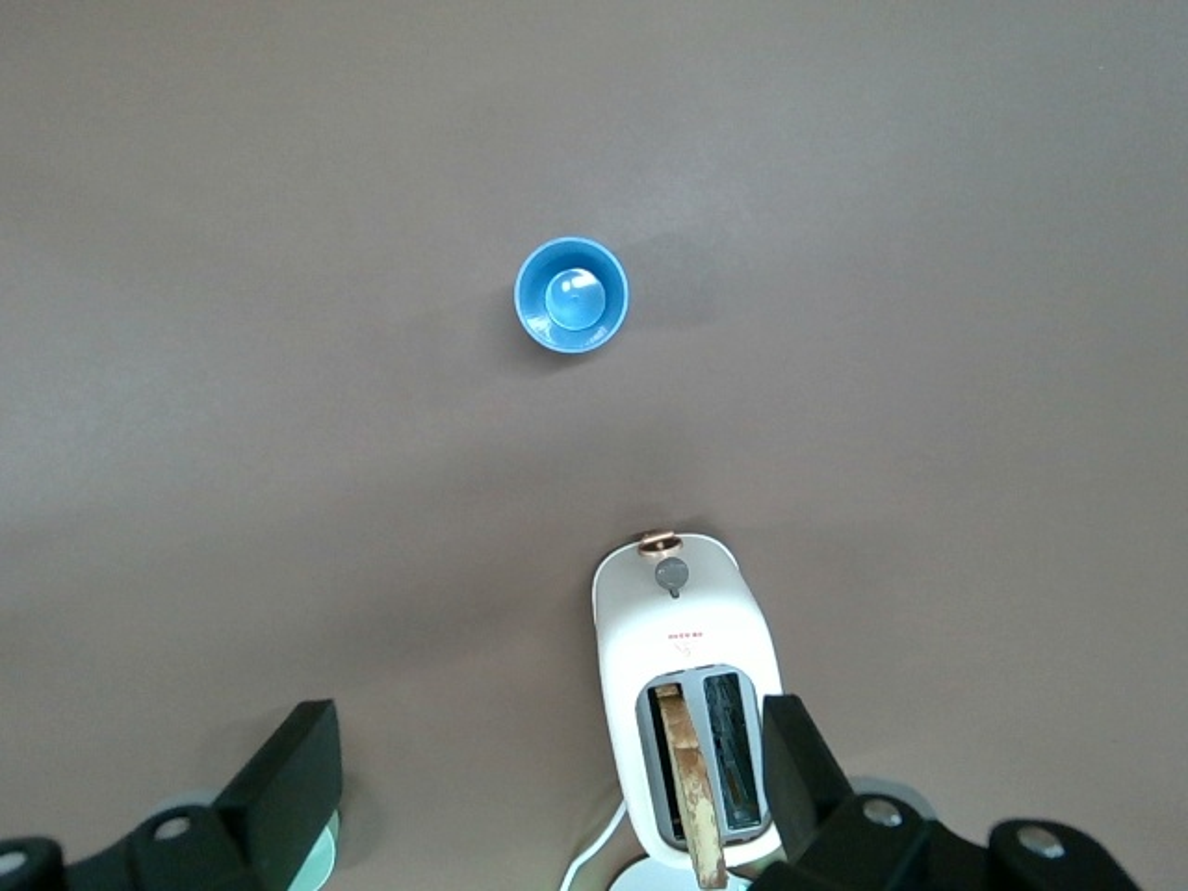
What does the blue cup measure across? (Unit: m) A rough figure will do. About 0.09 meters
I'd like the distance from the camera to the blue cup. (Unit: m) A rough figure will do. About 0.59 meters
